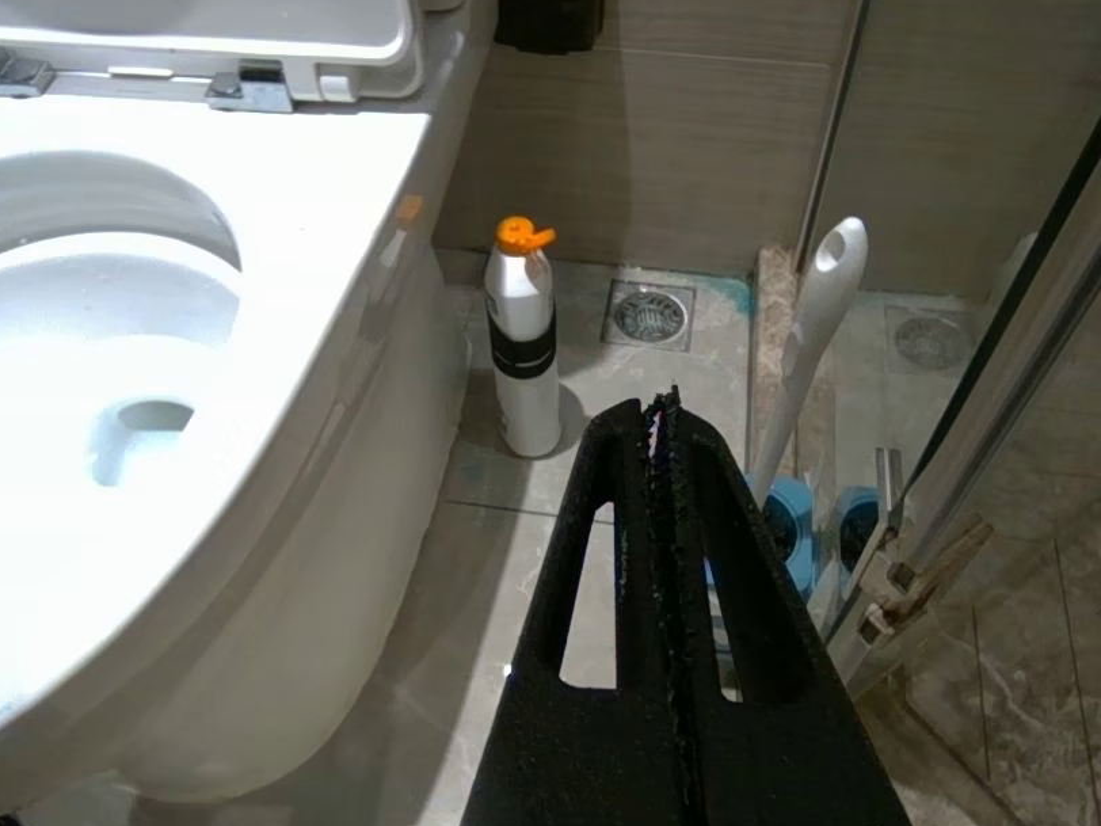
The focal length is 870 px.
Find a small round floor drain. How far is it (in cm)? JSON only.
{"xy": [646, 315], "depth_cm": 97.1}
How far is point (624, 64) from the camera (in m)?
0.813
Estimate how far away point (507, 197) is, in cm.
95.3
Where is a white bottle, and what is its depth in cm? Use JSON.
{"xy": [519, 271], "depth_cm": 68.7}
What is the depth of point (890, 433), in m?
0.460
